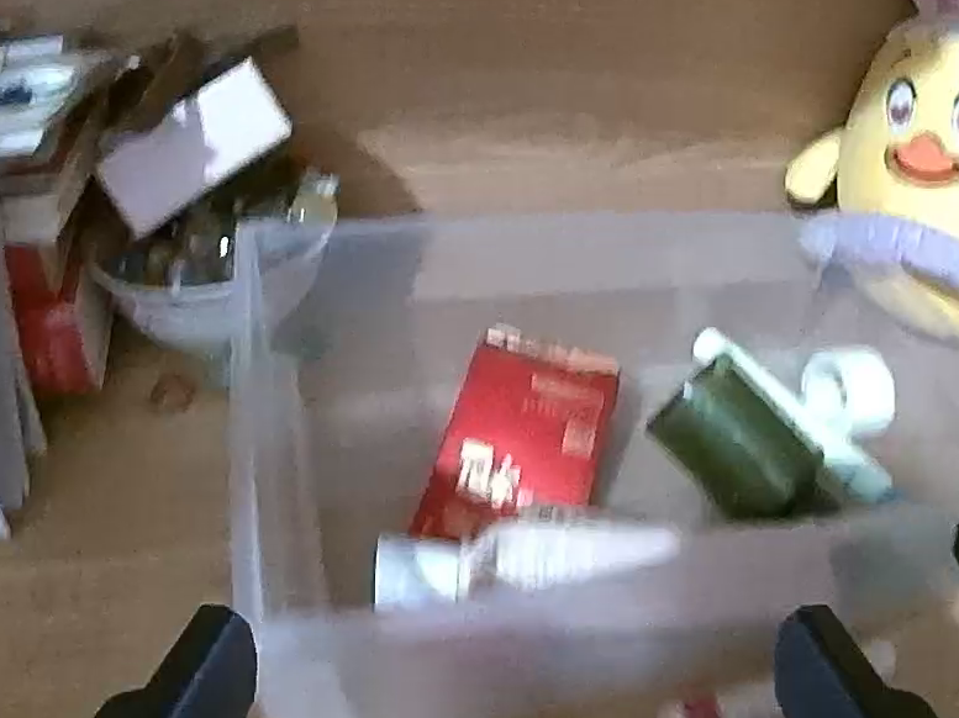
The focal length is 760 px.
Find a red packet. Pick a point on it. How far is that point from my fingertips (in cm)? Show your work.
Where the fingertips would meet: pixel (513, 612), depth ≈ 13.1 cm
Red packet: pixel (532, 410), depth ≈ 26.6 cm
Forward = object depth − fingertip depth = 26.6 − 13.1 = 13.5 cm
Right of the fingertips ≈ 0.6 cm
Down from the fingertips ≈ -3.6 cm
Distance = √(forward² + right² + down²) = √(13.5² + 0.6² + (-3.6)²) = 14.0 cm
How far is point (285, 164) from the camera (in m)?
0.314
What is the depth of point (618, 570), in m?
0.156
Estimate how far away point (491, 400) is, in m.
0.268
